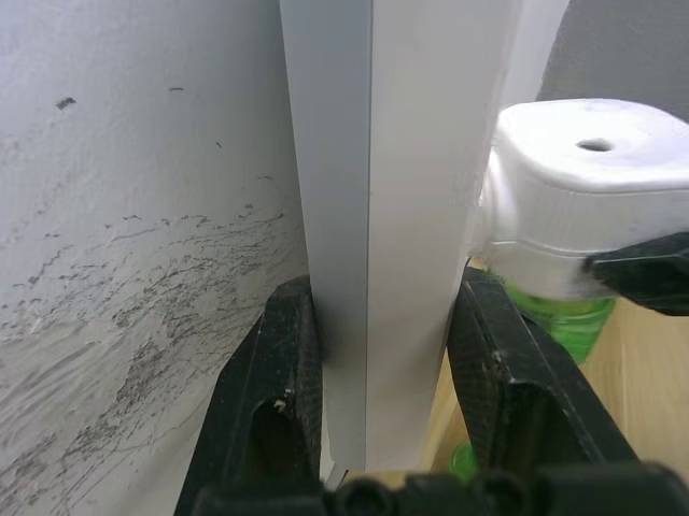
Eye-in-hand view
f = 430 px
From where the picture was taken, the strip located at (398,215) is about 2.6 in away.
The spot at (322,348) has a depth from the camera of 3.6 in.
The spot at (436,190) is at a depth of 2.6 in.
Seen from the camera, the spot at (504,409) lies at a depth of 2.4 in.
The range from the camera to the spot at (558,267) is 3.9 in.
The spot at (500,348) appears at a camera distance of 2.5 in.
